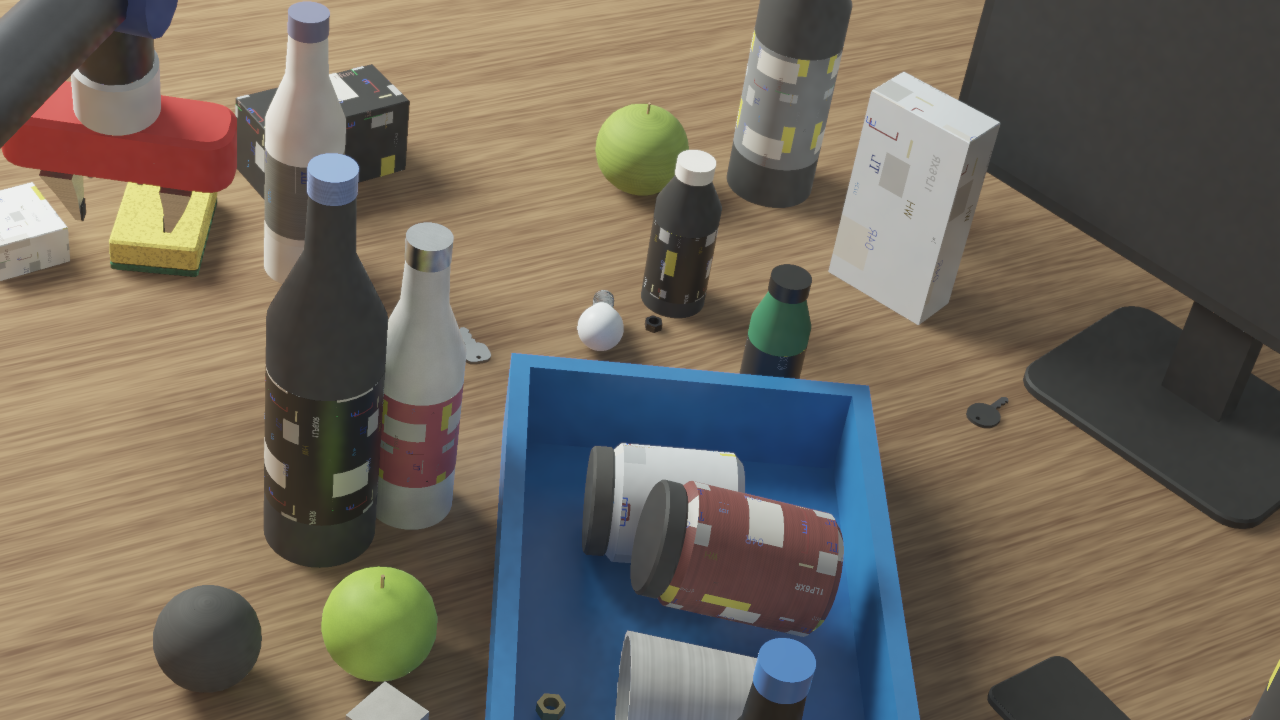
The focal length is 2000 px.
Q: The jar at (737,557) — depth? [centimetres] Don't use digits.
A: one hundred twenty-six centimetres
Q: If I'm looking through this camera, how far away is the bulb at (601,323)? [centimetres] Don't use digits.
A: one hundred fifty-four centimetres
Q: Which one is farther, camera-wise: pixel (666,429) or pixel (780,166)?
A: pixel (780,166)
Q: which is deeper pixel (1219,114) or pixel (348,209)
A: pixel (1219,114)
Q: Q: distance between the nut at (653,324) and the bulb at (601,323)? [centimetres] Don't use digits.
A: six centimetres
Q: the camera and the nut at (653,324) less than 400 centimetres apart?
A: yes
